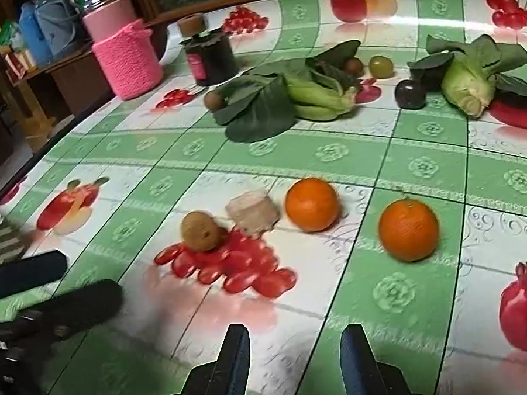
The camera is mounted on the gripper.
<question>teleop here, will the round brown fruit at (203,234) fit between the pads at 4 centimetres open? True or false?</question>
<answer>True.</answer>
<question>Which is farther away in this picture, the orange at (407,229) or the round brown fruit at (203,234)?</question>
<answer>round brown fruit</answer>
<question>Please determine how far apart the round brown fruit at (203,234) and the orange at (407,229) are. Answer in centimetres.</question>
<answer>11.3</answer>
